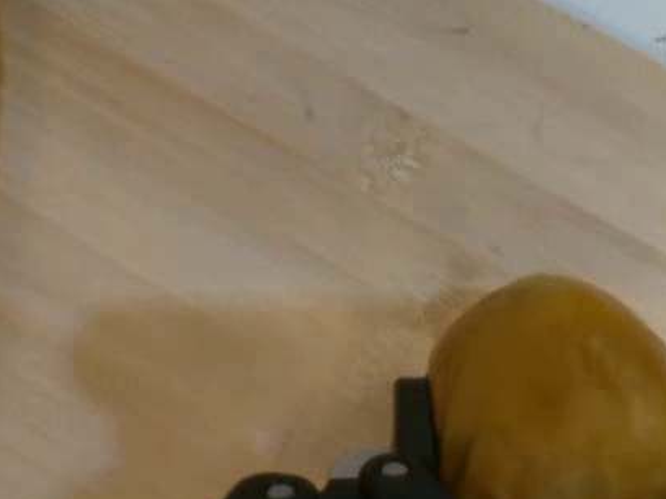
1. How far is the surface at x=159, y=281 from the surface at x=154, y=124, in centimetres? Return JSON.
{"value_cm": 4.1}
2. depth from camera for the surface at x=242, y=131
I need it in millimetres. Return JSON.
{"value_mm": 255}
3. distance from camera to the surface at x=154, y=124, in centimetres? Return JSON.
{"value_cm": 25.6}
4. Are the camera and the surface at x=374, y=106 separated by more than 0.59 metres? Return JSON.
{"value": false}
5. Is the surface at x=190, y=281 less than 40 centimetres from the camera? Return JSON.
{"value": true}
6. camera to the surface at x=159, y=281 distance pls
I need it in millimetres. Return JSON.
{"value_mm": 248}
